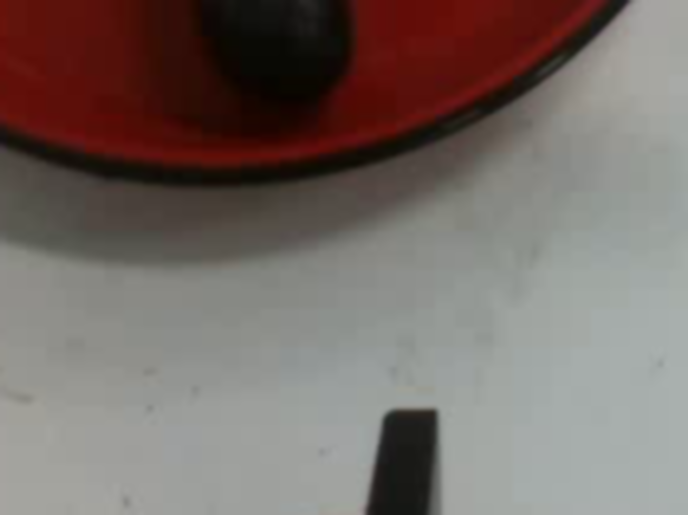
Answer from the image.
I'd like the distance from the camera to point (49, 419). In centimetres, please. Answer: 36.2 centimeters
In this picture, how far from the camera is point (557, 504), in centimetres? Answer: 34.2 centimeters
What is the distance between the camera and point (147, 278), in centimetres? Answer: 36.6 centimeters
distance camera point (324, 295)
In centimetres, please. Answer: 36.0 centimeters
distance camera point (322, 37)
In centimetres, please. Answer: 33.6 centimeters
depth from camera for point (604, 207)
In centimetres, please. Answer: 35.6 centimeters
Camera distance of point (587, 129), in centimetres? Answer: 36.0 centimeters
